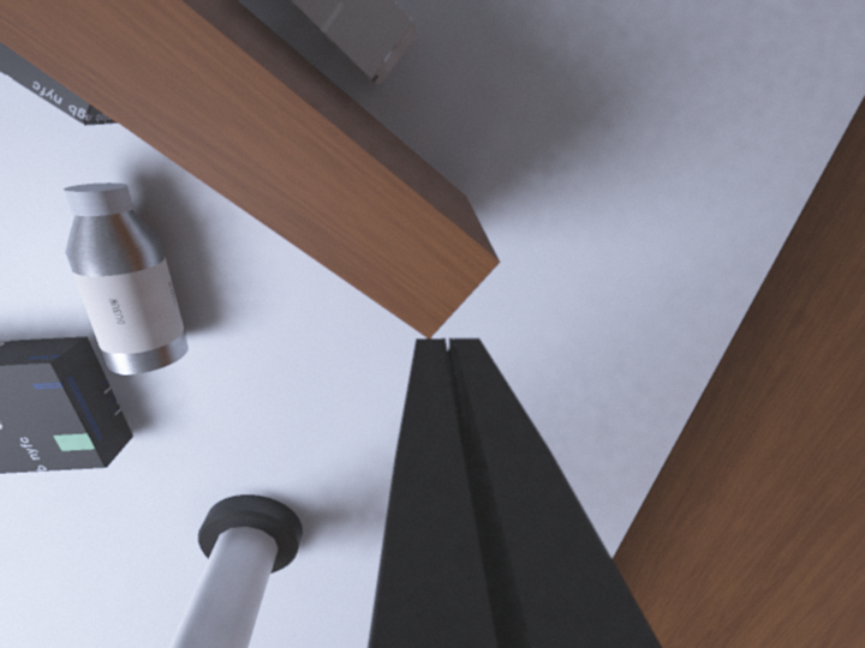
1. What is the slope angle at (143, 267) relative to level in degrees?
61 deg
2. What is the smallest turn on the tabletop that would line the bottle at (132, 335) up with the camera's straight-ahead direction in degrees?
5 deg
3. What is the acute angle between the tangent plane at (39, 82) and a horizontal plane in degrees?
0 deg
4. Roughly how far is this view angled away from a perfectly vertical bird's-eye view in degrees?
27 deg
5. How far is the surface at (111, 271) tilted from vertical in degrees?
69 deg
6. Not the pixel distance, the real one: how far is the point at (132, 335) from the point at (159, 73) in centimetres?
19 cm
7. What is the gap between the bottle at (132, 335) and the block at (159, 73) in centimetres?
7 cm
